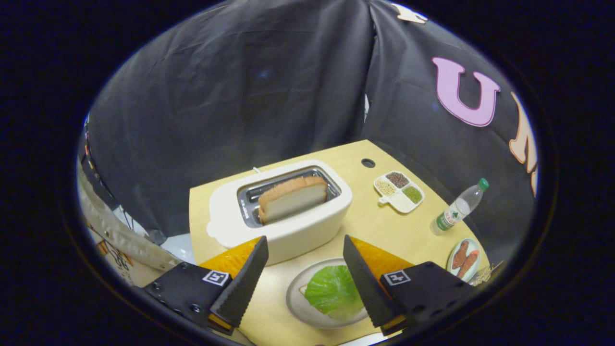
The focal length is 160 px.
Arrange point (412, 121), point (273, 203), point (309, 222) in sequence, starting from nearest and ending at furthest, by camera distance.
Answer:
point (273, 203) < point (309, 222) < point (412, 121)

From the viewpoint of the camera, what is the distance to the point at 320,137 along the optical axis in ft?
2.63

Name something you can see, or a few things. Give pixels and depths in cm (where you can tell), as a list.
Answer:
- white toaster [283, 221]: 18.6 cm
- small plate [473, 245]
- clear plastic bottle [457, 207]
- white divided dish [399, 192]: 43.0 cm
- leafy greens [332, 290]: 21.3 cm
- pale wooden bench [384, 230]: 35.4 cm

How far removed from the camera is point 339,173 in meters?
0.51

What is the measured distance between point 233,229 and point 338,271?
210 millimetres

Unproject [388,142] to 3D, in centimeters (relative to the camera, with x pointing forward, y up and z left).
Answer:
(69.0, 20.9, -37.5)

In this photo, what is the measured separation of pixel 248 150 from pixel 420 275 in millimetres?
749

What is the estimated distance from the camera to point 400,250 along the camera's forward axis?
308 millimetres

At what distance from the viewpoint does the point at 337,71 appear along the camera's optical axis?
554mm

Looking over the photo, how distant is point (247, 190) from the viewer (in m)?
0.23

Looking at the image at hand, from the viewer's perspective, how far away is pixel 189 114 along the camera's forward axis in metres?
0.43

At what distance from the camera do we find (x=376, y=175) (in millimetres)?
514

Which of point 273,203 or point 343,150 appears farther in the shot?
point 343,150

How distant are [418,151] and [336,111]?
0.45 meters

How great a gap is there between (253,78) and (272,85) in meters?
0.09

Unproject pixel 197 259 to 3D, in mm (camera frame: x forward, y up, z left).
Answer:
(251, -219, 273)

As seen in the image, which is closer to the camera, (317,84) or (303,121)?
(317,84)

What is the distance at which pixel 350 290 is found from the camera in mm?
210
